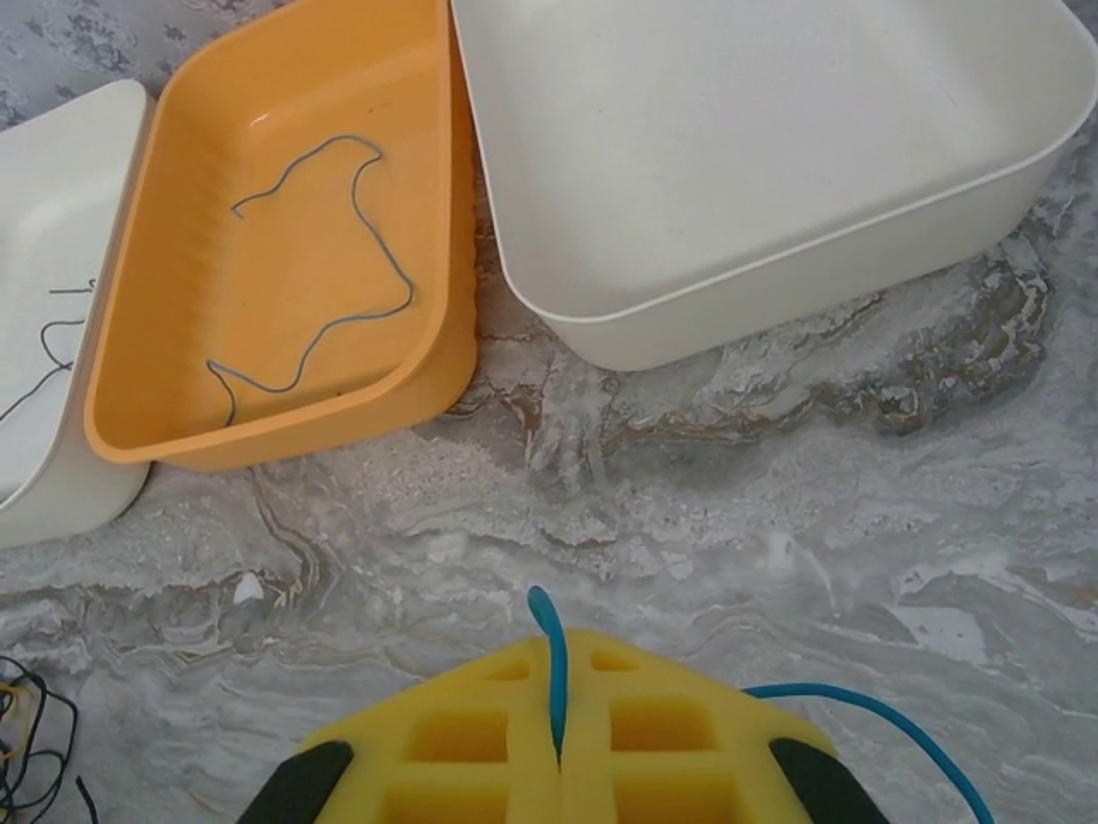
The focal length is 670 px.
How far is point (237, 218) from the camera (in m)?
0.520
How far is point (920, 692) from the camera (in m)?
0.263
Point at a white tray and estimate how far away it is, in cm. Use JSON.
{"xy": [711, 170], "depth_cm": 38.9}
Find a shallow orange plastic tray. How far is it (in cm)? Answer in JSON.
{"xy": [223, 287], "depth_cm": 49.3}
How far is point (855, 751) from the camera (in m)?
0.263
